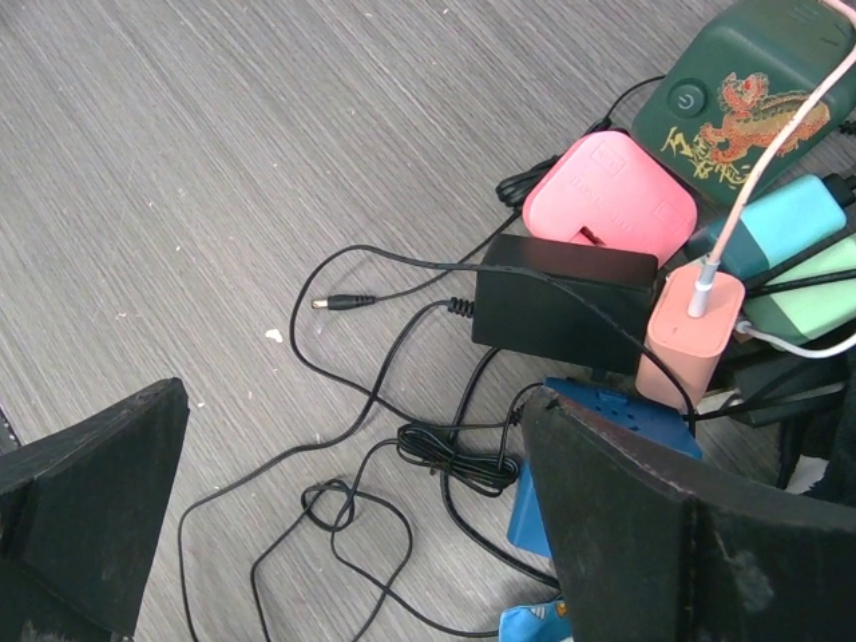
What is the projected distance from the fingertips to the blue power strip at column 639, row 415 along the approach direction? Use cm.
about 4.1 centimeters
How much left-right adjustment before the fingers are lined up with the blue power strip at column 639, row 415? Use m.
right by 0.116 meters
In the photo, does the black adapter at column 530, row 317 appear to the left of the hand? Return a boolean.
false
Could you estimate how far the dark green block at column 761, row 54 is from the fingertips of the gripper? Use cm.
about 18.6 centimeters
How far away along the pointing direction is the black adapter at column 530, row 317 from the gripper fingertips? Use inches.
about 3.2 inches
